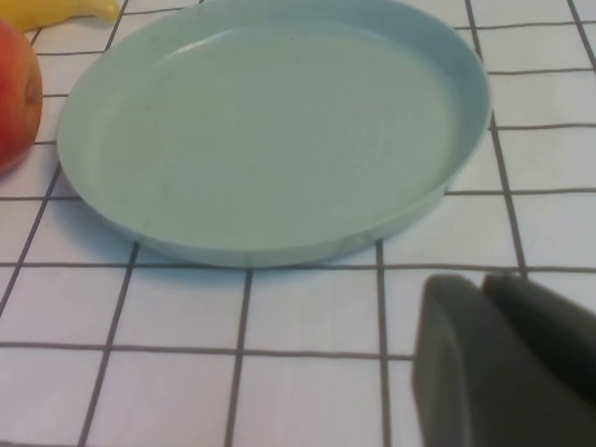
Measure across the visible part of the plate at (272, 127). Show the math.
Actual size ≈ 18.8 cm
Edges: (59, 159), (489, 97)
Size in pixels = √((489 - 59)² + (159 - 97)²) = 434 px
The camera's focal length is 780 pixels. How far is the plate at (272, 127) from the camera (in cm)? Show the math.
Depth = focal length × actual size / size in pixels = 780 × 18.8 / 434 = 33.8 cm
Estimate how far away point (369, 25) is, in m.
0.402
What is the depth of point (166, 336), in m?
0.291
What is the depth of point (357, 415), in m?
0.252
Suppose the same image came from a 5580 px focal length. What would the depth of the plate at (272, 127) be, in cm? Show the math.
Depth = focal length × actual size / size in pixels = 5580 × 18.8 / 434 = 241.7 cm
